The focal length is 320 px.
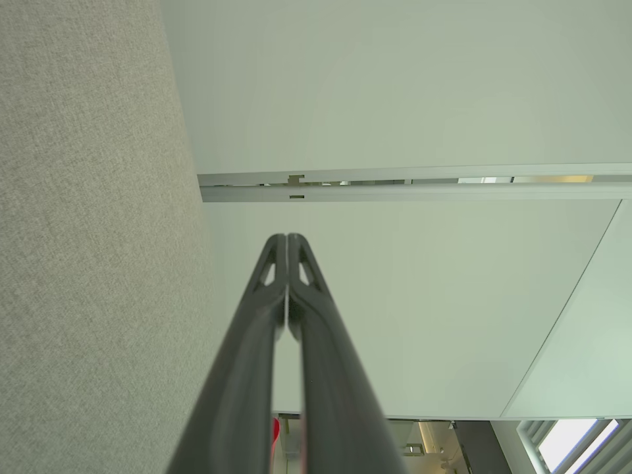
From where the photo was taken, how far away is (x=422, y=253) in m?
0.876

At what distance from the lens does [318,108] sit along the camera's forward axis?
0.647m

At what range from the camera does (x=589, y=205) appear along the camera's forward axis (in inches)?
31.83

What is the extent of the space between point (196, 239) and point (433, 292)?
756mm

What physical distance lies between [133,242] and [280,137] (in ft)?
1.606

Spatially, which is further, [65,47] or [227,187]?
[227,187]

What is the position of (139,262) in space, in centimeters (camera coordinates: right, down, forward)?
(-14.8, 2.1, 25.5)

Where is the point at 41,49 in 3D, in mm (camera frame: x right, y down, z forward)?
(-155, -107, 155)

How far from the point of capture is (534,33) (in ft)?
1.926

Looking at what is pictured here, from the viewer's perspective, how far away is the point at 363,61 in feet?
1.977

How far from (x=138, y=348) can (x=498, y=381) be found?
1302mm

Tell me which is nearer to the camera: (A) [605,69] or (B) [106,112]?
(B) [106,112]

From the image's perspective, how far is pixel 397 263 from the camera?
89.0 centimetres

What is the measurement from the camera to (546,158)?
728 millimetres

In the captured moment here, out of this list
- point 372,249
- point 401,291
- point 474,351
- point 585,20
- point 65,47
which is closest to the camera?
point 65,47

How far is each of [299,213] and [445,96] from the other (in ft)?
1.286

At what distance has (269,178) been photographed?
2.398 feet

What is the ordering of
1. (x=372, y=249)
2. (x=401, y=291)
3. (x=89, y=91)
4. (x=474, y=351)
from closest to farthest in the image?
1. (x=89, y=91)
2. (x=372, y=249)
3. (x=401, y=291)
4. (x=474, y=351)

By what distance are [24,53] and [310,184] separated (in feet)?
2.041

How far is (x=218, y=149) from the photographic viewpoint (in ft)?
2.238

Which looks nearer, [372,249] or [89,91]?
[89,91]

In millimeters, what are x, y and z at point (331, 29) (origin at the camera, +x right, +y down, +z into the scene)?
(30, -379, 569)

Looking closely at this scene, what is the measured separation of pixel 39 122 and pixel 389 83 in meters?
0.604
